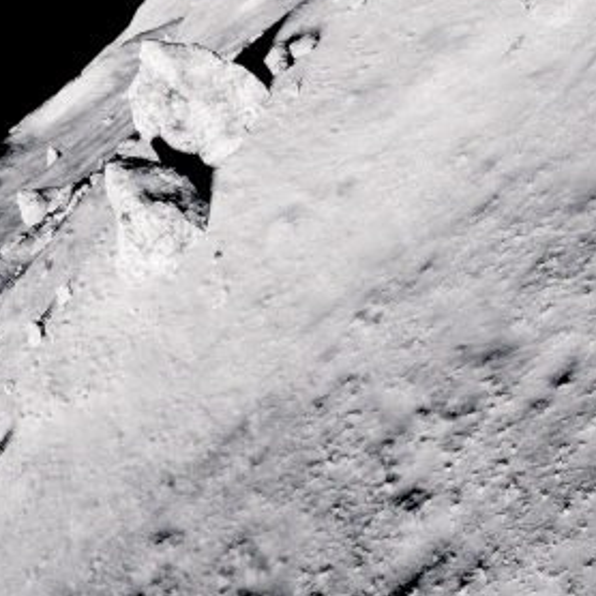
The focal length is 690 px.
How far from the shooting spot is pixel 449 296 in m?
9.86

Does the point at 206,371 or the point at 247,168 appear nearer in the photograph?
the point at 206,371

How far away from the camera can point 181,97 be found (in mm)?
19710

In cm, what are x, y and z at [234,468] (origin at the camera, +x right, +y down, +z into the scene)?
(-94, 281, 1194)

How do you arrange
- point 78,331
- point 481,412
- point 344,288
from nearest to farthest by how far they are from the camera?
point 481,412 < point 344,288 < point 78,331

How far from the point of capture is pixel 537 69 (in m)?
11.6

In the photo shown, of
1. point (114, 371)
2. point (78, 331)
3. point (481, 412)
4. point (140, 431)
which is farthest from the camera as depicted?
point (78, 331)

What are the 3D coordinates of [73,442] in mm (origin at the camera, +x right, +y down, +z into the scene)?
(-4922, 3274, 17214)

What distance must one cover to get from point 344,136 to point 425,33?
299 cm

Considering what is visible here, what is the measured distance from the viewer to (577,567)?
5.65m

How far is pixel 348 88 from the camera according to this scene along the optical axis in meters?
16.4

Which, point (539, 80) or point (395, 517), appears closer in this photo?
point (395, 517)

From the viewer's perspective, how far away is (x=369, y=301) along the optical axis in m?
11.8

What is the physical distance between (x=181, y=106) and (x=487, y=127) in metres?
10.3

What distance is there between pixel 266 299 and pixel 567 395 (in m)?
8.50

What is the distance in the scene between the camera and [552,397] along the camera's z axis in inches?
279

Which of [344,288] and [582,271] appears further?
[344,288]

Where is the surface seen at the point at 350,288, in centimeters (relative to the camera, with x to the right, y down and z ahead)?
(103, -20, 1260)

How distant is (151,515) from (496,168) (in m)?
8.64

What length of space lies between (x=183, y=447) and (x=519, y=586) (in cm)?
871

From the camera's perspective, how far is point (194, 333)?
636 inches

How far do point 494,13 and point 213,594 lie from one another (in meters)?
11.7

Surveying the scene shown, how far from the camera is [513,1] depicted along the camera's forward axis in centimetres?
1310
